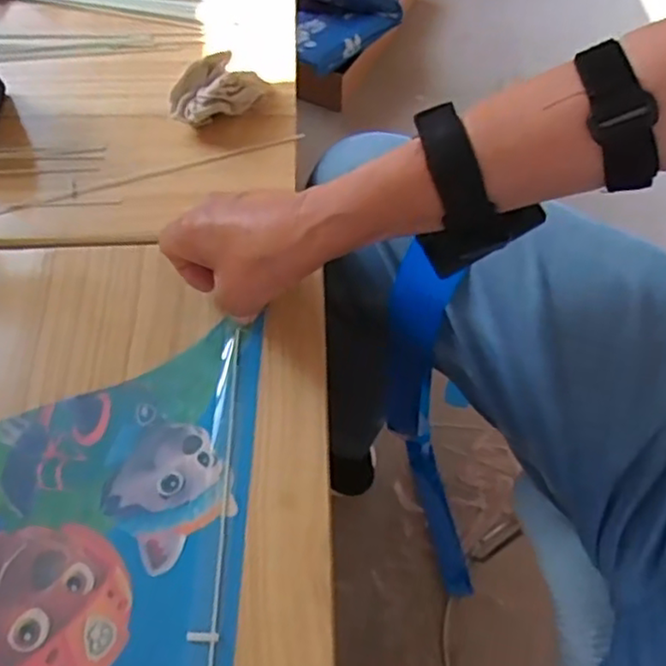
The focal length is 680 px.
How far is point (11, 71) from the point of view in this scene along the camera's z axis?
55.7 centimetres

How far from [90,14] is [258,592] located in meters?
0.515

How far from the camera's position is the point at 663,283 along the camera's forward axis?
0.433 meters

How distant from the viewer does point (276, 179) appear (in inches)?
19.97

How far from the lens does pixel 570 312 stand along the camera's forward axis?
1.424 feet

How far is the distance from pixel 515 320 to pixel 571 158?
0.480ft

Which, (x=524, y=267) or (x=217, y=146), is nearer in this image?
(x=524, y=267)

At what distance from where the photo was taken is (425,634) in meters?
0.841

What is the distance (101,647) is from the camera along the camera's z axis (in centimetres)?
36.6

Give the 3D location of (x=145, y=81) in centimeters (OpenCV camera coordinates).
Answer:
(-15.8, -21.2, 55.6)

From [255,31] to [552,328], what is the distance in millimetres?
367

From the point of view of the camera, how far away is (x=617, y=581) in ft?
1.347

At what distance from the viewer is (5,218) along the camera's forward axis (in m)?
0.491

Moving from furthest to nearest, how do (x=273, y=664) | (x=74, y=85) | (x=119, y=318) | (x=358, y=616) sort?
(x=358, y=616) > (x=74, y=85) > (x=119, y=318) > (x=273, y=664)

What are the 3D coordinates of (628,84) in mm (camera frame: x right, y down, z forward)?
(130, -110, 303)

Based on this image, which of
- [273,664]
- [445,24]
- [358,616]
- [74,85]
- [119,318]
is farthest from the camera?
[445,24]

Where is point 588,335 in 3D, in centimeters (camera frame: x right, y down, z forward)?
(15.7, 0.1, 42.7)

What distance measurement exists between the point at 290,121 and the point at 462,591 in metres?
0.623

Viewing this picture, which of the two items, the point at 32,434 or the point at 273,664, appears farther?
the point at 32,434

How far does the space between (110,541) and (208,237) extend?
0.184m

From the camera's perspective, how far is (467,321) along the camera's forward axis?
0.473 m

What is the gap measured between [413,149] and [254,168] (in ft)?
0.672

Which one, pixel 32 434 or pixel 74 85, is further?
pixel 74 85
